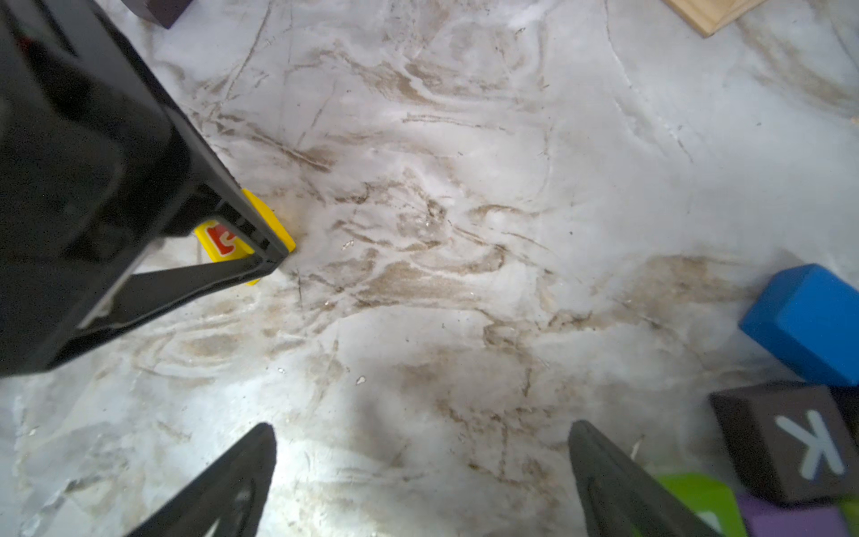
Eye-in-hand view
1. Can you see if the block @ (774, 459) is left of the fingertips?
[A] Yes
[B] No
[B] No
